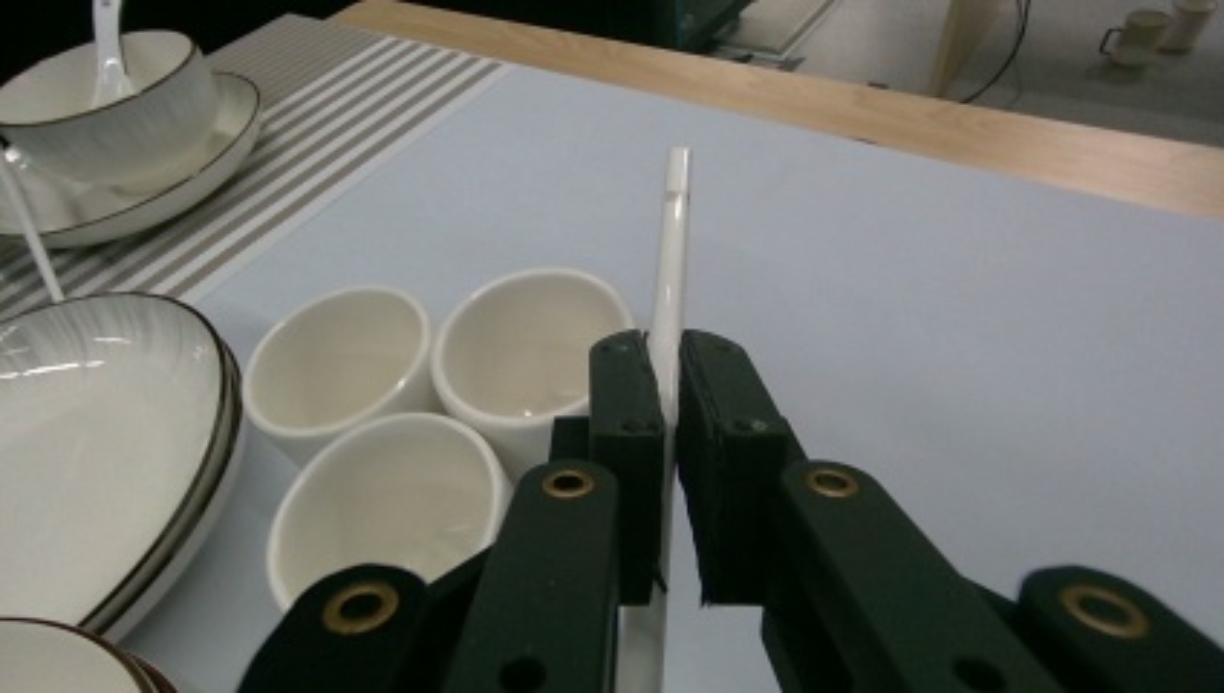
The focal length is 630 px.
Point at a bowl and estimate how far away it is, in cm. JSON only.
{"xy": [396, 498], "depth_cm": 19.5}
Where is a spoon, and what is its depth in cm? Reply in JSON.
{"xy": [114, 73], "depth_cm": 39.7}
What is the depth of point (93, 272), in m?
0.364
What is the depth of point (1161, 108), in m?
1.346
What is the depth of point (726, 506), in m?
0.076
